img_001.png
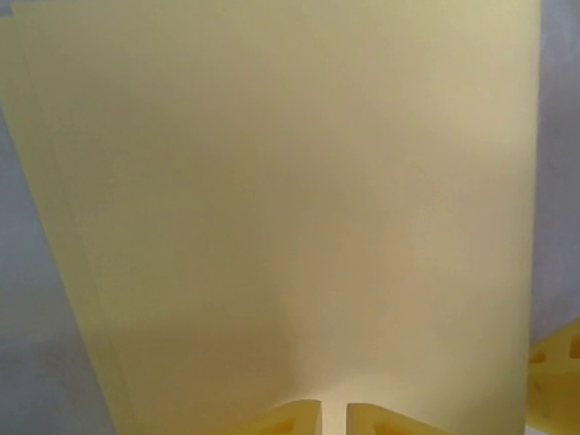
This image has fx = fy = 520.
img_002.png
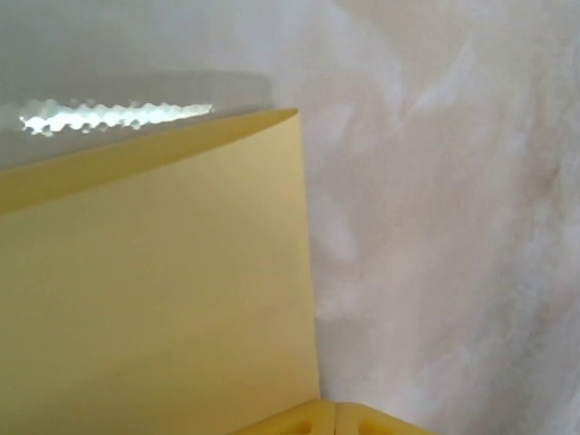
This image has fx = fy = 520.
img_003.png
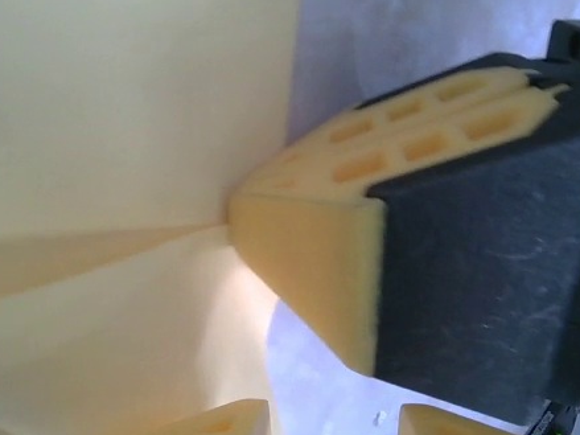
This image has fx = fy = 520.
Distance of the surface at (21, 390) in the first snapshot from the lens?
74 millimeters
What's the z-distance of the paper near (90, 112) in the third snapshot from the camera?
88 millimeters
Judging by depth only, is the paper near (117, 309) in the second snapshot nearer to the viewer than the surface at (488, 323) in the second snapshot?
yep
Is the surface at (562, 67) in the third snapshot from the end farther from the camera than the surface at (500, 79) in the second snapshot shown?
yep
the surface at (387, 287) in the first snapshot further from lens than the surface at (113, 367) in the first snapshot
yep
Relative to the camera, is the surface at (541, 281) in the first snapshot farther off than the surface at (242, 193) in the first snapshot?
yep
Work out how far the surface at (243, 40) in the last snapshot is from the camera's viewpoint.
105 millimeters
